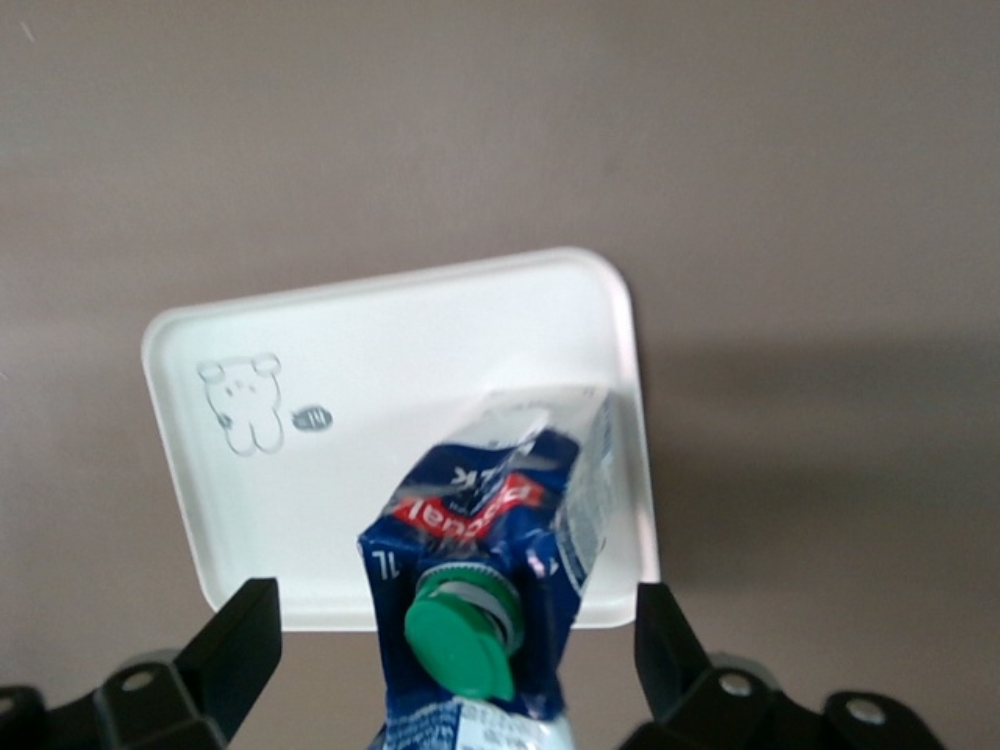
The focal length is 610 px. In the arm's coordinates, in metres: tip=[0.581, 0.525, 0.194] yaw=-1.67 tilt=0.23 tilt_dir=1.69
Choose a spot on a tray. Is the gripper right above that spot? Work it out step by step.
Tray: pixel (391, 391)
Going straight down, the gripper lands at: (469, 587)
Gap right in the image ≈ -0.097 m
Gap up in the image ≈ 0.019 m
Image right, in the arm's axes = (cos(yaw), sin(yaw)) = (cos(-1.67), sin(-1.67)) = (-0.099, -0.995)
Image up, in the arm's axes = (-sin(yaw), cos(yaw)) = (0.995, -0.099)
Move = gap right * image right + gap up * image up = -0.097 * (-0.099, -0.995) + 0.019 * (0.995, -0.099) = (0.029, 0.095) m
Target = tip + move = (0.581, 0.525) + (0.029, 0.095) = (0.610, 0.620) m
Distance to move = sqrt(0.029^2 + 0.095^2) = 0.099 m
Lined up (within 0.02 m)? 0.099 >= 0.02, so no
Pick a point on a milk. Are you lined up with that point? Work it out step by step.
Milk: pixel (500, 530)
Going straight down, the gripper lands at: (469, 587)
Gap right in the image ≈ 0.005 m
Gap up in the image ≈ 0.011 m
Image right, in the arm's axes = (cos(yaw), sin(yaw)) = (cos(-1.67), sin(-1.67)) = (-0.099, -0.995)
Image up, in the arm's axes = (-sin(yaw), cos(yaw)) = (0.995, -0.099)
Move = gap right * image right + gap up * image up = 0.005 * (-0.099, -0.995) + 0.011 * (0.995, -0.099) = (0.010, -0.006) m
Target = tip + move = (0.581, 0.525) + (0.010, -0.006) = (0.591, 0.519) m
Distance to move = sqrt(0.010^2 + (-0.006)^2) = 0.012 m
Lined up (within 0.02 m)? 0.012 < 0.02, so yes
